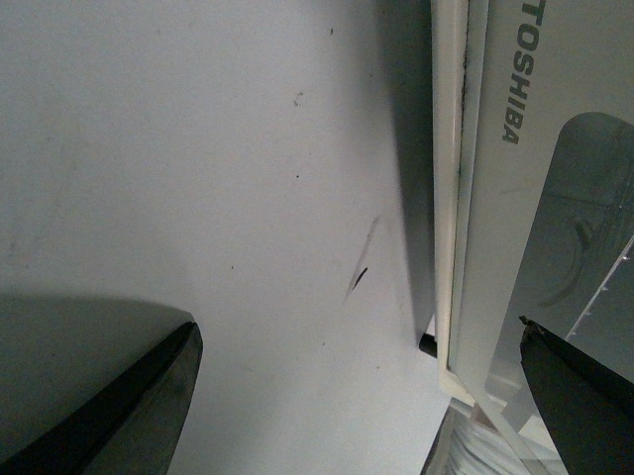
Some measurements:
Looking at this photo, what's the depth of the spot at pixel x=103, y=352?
0.081 metres
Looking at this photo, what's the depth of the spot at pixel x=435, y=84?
0.122 metres
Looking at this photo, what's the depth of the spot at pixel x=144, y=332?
0.088 metres
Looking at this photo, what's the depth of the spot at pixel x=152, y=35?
0.068 metres
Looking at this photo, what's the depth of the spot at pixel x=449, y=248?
0.183 metres
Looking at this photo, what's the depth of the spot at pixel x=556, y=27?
0.092 metres
